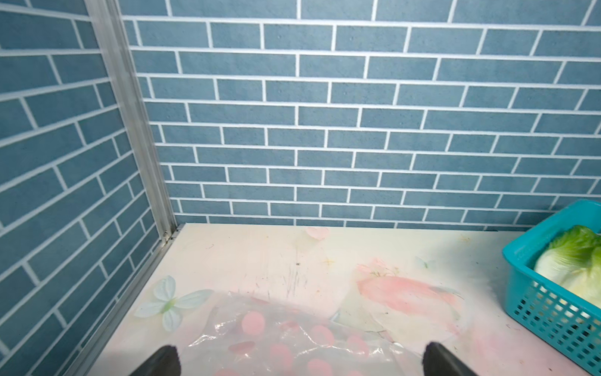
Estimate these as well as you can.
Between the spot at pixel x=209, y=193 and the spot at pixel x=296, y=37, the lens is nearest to the spot at pixel x=296, y=37.
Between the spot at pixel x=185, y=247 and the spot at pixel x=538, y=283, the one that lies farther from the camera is the spot at pixel x=185, y=247.
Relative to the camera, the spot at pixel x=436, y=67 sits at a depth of 0.445 m.
